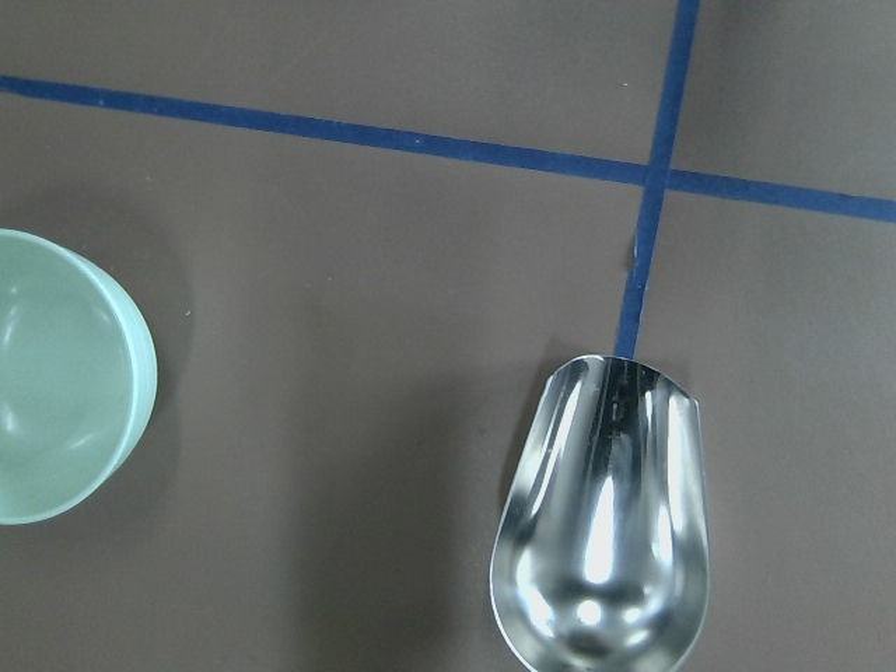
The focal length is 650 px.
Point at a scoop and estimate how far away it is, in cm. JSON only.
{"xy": [598, 577], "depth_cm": 29.5}
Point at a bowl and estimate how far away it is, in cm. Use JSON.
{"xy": [76, 342], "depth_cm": 33.8}
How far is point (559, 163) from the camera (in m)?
0.316
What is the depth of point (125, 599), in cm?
35.0
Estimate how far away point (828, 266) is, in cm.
30.6
